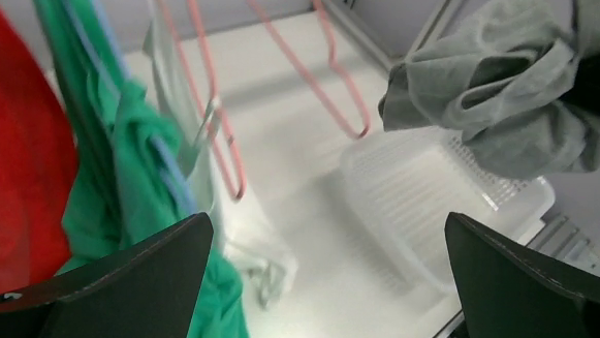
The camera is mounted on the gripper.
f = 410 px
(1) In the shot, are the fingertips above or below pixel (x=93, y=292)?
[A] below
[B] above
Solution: B
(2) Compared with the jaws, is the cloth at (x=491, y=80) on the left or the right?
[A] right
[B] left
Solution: A
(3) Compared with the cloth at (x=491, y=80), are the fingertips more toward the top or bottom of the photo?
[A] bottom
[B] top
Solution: A
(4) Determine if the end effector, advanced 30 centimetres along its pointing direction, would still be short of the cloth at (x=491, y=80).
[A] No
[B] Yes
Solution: A
